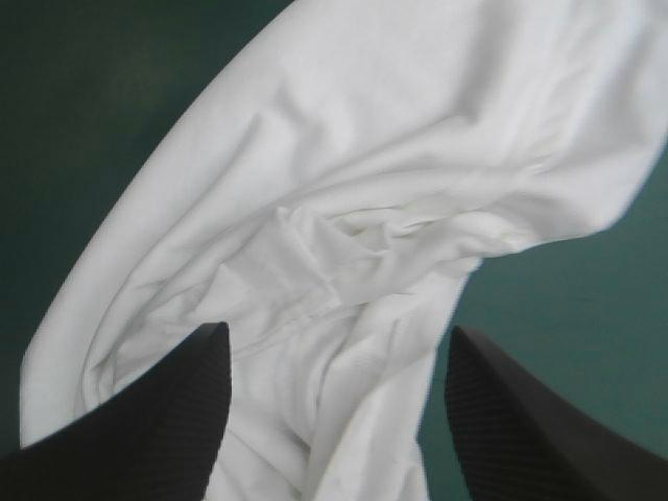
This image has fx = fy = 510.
* **the surface at (449, 229) camera distance:** 26 centimetres
* **camera-to-surface at (252, 24) distance:** 27 centimetres
* **direct distance the surface at (537, 126)–the surface at (637, 140):** 5 centimetres
